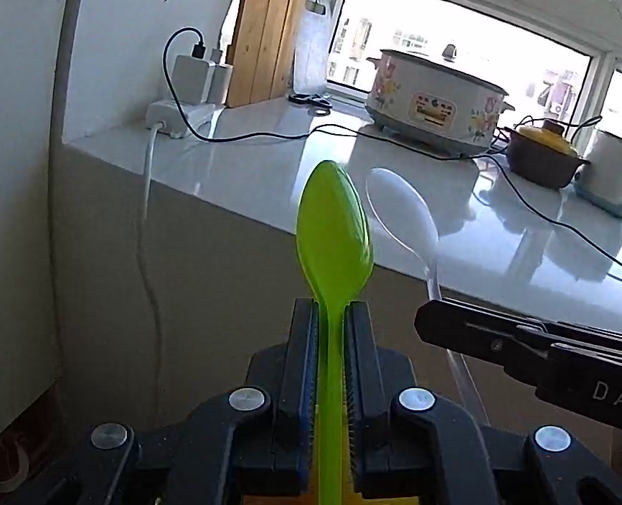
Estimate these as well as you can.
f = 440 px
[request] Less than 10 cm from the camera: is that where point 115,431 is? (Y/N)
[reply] Y
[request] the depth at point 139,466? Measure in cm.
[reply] 6.9 cm
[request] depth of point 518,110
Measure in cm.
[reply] 95.4 cm
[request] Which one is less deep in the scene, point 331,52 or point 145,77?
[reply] point 145,77
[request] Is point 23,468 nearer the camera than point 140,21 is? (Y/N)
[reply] N
